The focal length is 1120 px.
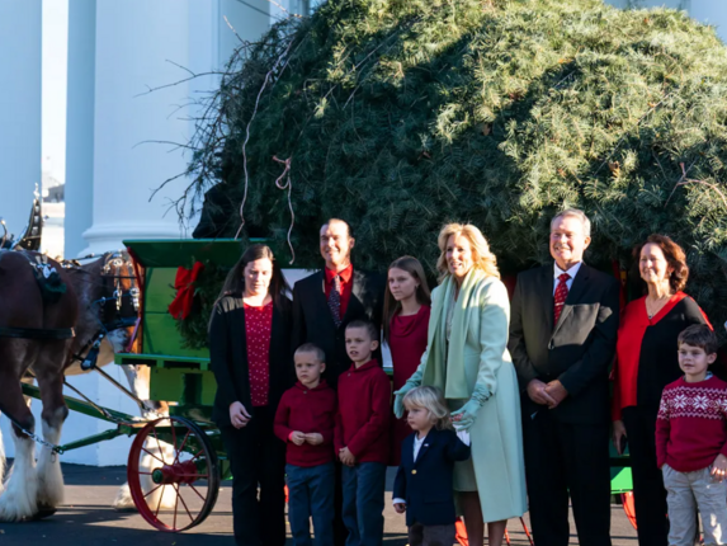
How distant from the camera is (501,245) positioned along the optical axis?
6.05m

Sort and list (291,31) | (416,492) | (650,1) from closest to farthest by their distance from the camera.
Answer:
(416,492), (291,31), (650,1)

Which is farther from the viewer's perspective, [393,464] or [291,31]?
[291,31]

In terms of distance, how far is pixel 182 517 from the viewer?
8.63 metres

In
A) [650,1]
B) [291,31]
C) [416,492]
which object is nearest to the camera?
[416,492]

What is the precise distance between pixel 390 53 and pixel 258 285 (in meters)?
1.52

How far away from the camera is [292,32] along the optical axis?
7305 mm

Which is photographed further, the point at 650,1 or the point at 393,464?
the point at 650,1

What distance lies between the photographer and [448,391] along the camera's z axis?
568 cm

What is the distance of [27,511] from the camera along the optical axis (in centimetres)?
819

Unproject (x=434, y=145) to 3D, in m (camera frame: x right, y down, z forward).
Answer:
(0.38, -0.68, 5.99)

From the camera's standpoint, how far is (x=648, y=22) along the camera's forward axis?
6.17m

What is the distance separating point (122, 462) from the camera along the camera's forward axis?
12430 mm

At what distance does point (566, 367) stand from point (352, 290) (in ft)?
4.19

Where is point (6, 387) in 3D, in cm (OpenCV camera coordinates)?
(-266, 86, 830)

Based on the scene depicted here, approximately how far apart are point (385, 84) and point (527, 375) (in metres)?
1.84

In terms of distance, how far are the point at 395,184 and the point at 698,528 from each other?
2.33 meters

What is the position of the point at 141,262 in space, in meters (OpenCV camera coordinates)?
(-1.58, -0.08, 7.93)

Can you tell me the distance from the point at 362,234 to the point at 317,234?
0.58 m

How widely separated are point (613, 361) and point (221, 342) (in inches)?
83.2

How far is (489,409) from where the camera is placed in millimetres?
5577

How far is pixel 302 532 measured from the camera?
6194 mm

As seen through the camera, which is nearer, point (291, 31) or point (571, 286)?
point (571, 286)
